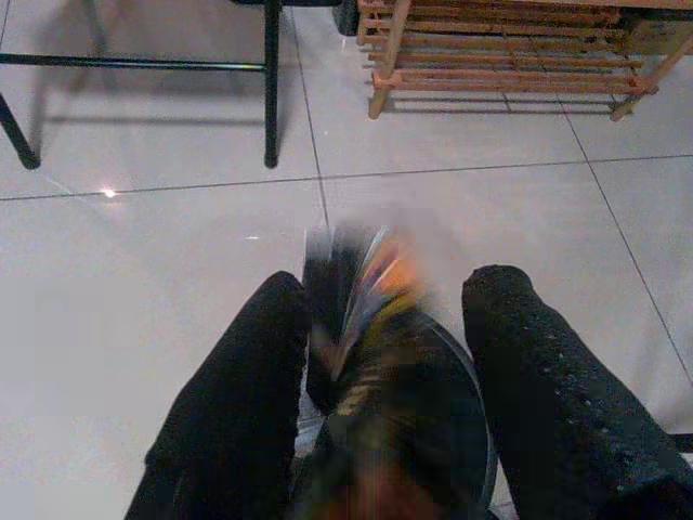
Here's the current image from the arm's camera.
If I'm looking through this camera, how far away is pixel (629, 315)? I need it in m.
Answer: approximately 0.747 metres
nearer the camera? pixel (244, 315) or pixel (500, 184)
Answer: pixel (244, 315)
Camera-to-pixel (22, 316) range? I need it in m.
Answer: approximately 0.602 metres
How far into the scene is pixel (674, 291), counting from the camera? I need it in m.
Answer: approximately 0.777 metres
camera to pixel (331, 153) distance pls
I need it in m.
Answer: approximately 0.784 metres
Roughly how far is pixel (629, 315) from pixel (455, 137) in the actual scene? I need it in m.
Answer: approximately 0.441 metres
